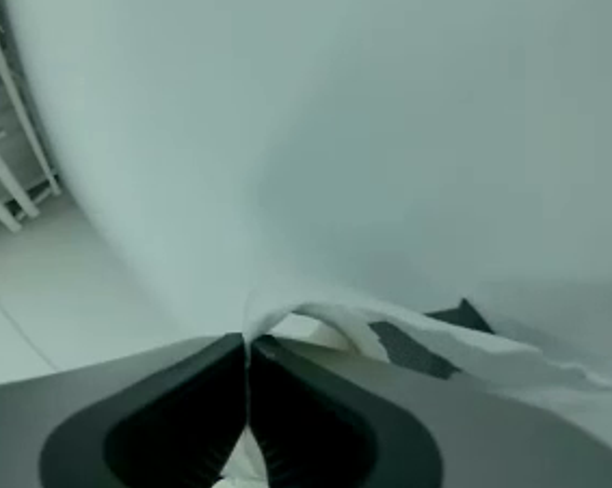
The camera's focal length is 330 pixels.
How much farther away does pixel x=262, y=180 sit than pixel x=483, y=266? about 109 mm
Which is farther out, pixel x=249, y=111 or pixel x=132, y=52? pixel x=132, y=52
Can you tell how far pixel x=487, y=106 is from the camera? about 166 mm
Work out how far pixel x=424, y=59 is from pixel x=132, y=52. about 389 mm
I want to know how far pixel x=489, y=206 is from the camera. about 208 mm
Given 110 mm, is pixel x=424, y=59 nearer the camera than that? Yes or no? no
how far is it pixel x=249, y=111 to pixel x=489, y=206 about 222 mm
